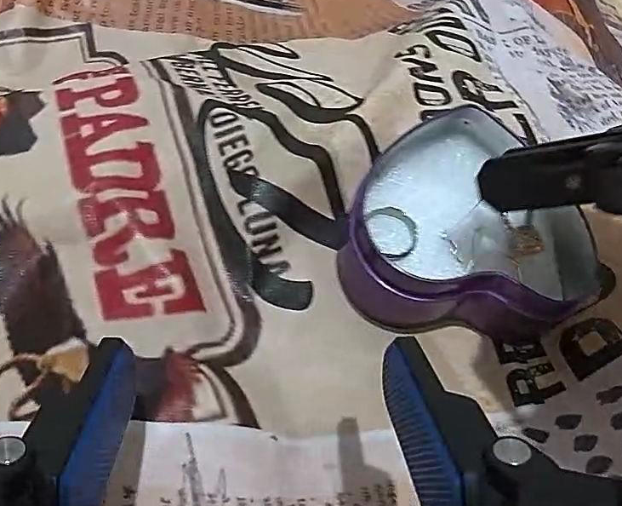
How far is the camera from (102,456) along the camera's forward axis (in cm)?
9.0

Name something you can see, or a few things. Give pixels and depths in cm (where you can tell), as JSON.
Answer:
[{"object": "fine chain", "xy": [523, 241]}, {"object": "thin ring", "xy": [391, 235]}, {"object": "purple heart-shaped tin", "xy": [396, 299], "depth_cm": 18.1}]

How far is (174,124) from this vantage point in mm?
216

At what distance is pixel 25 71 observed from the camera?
303 mm

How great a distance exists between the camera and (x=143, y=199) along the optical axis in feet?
0.622

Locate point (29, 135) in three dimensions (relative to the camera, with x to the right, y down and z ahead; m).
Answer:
(-0.115, -0.047, 0.189)

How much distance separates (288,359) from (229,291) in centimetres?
3.3

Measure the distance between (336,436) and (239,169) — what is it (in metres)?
0.111

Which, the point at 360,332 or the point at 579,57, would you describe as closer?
the point at 360,332

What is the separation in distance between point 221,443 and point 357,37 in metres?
0.361

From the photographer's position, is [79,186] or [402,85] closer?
[79,186]

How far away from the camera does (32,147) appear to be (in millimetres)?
186

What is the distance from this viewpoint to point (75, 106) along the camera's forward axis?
20.4cm

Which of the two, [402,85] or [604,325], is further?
[402,85]

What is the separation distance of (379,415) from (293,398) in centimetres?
3.0

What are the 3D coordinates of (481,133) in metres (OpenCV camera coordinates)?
(0.078, -0.053, 0.224)

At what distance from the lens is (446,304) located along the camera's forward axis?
0.602ft

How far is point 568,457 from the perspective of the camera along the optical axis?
6.38 inches
